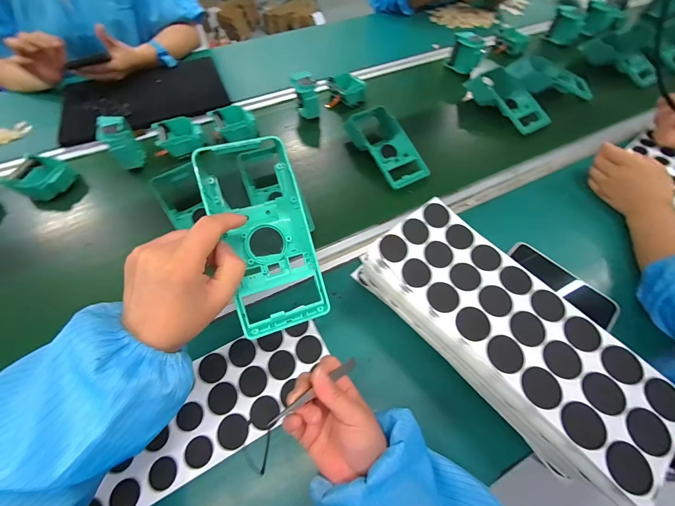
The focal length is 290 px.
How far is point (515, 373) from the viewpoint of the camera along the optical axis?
262 millimetres

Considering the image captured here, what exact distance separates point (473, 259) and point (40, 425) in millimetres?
379

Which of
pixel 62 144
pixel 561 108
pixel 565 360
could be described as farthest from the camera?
pixel 561 108

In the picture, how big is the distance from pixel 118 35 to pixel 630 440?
113.0cm

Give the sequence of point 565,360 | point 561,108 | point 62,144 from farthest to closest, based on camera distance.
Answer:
point 561,108, point 62,144, point 565,360

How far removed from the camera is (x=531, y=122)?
0.603m

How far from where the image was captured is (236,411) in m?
0.328

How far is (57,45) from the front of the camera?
1.915 feet

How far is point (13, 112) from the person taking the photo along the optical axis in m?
0.670

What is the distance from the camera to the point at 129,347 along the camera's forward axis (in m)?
0.193

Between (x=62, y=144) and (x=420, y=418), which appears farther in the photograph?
(x=62, y=144)

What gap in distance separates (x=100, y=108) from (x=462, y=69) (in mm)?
857

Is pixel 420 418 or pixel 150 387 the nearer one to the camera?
pixel 150 387

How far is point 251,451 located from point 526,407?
0.278 metres

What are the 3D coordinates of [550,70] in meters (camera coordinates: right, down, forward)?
(0.518, -0.442, 0.695)

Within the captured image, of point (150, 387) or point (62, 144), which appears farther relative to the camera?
point (62, 144)

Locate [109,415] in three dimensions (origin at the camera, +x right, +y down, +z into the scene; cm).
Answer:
(-14.0, 10.0, 17.5)

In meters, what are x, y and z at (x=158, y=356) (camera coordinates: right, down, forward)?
(-0.126, 0.073, 0.201)

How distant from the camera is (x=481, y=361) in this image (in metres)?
0.271

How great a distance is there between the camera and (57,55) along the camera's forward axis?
2.030 feet

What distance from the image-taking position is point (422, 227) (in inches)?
13.47

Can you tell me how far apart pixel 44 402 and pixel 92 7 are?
0.895m

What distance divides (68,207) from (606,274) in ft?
2.992
